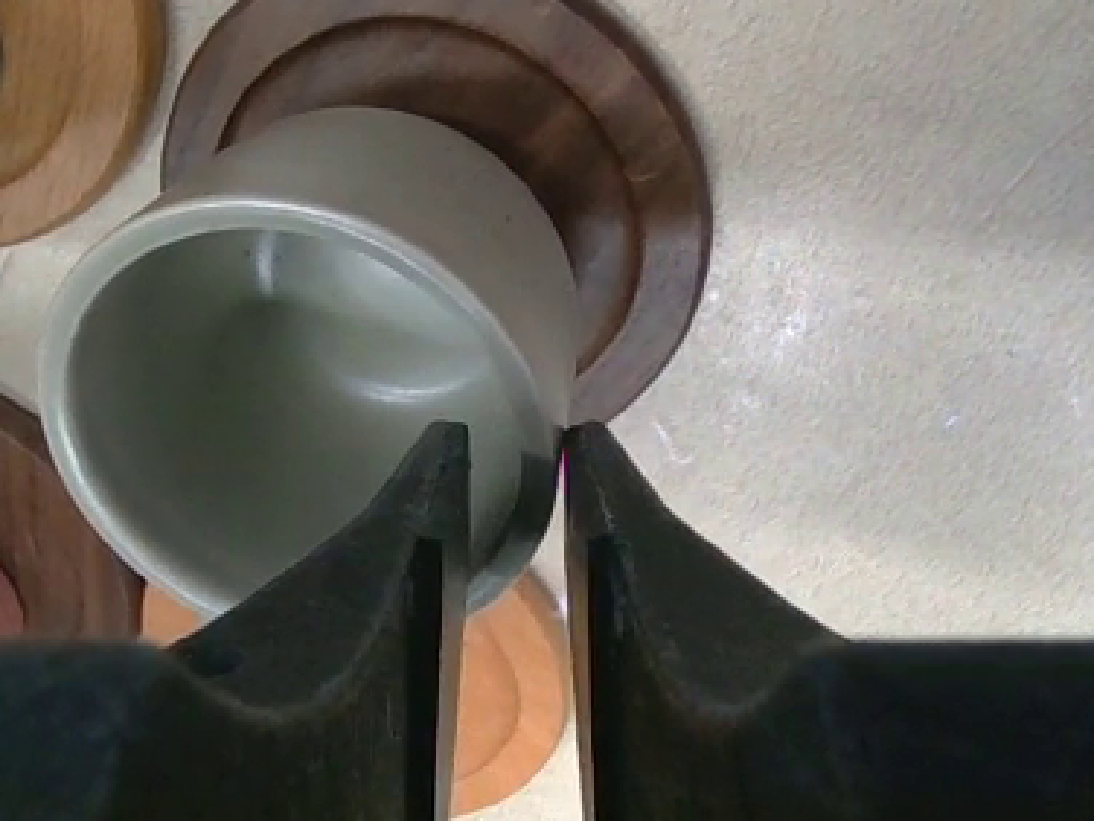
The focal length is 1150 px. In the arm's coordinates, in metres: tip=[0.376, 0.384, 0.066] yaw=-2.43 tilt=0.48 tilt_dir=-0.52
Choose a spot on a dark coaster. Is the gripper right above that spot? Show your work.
Dark coaster: at (464, 33)
Going straight down, the gripper lands at: (516, 445)
Offset right in the image: about -0.014 m
Offset up in the image: about 0.045 m
Image right, in the arm's axes = (cos(yaw), sin(yaw)) = (cos(-2.43), sin(-2.43)) = (-0.757, -0.653)
Image up, in the arm's axes = (-sin(yaw), cos(yaw)) = (0.653, -0.757)
Move = offset right * image right + offset up * image up = -0.014 * (-0.757, -0.653) + 0.045 * (0.653, -0.757) = (0.040, -0.025) m
New position = tip + move = (0.376, 0.384) + (0.040, -0.025) = (0.416, 0.359) m
Length of the move = sqrt(0.040^2 + (-0.025)^2) = 0.047 m
Lined up (within 0.02 m)? 0.047 >= 0.02, so no
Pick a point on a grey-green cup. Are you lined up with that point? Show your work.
Grey-green cup: at (327, 324)
Going straight down, the gripper lands at: (516, 445)
Offset right in the image: about -0.035 m
Offset up in the image: about 0.001 m
Image right, in the arm's axes = (cos(yaw), sin(yaw)) = (cos(-2.43), sin(-2.43)) = (-0.757, -0.653)
Image up, in the arm's axes = (-sin(yaw), cos(yaw)) = (0.653, -0.757)
Move = offset right * image right + offset up * image up = -0.035 * (-0.757, -0.653) + 0.001 * (0.653, -0.757) = (0.027, 0.022) m
New position = tip + move = (0.376, 0.384) + (0.027, 0.022) = (0.403, 0.406) m
Length of the move = sqrt(0.027^2 + 0.022^2) = 0.035 m
Lined up (within 0.02 m)? 0.035 >= 0.02, so no
